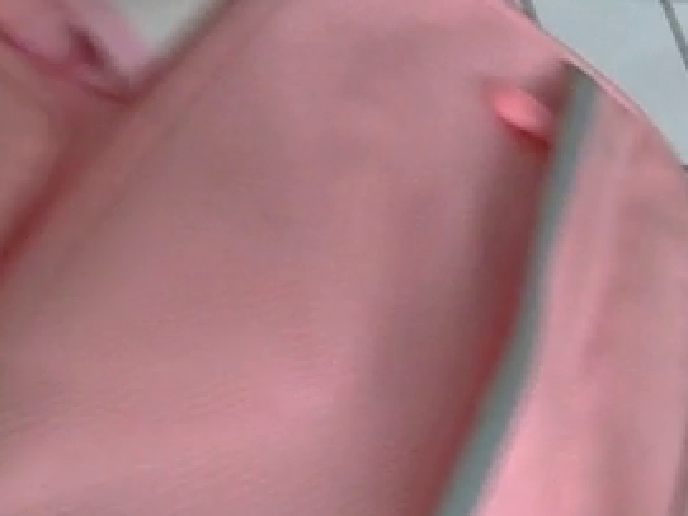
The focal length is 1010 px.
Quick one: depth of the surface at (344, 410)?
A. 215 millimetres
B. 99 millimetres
A
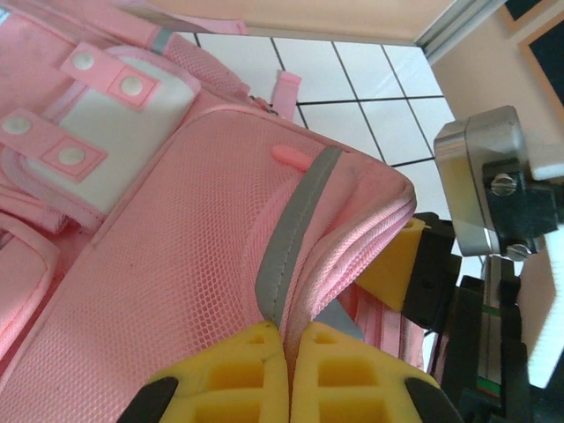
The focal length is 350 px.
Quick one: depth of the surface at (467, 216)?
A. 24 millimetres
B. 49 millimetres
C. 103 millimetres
C
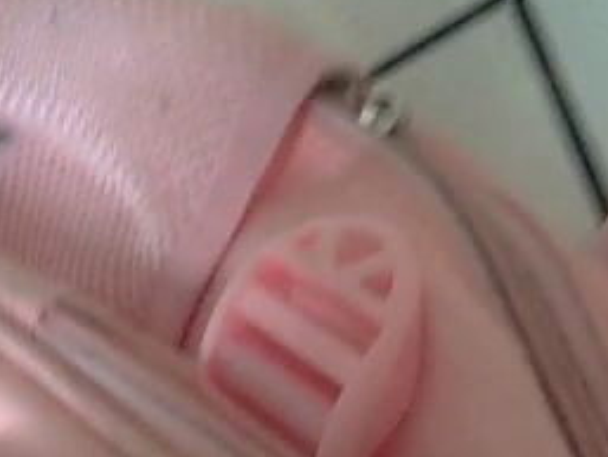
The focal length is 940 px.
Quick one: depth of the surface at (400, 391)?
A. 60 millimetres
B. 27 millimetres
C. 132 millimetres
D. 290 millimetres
C
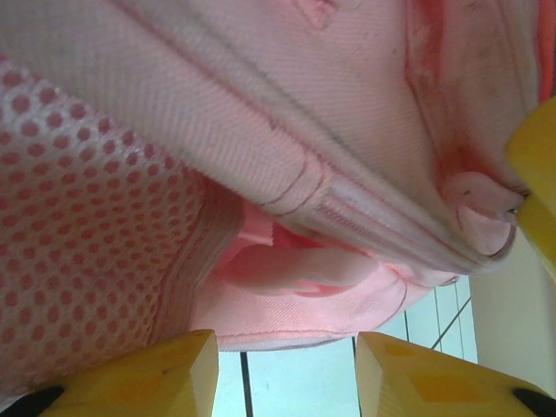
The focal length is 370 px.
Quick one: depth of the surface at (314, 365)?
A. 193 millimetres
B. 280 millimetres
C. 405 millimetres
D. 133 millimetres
A
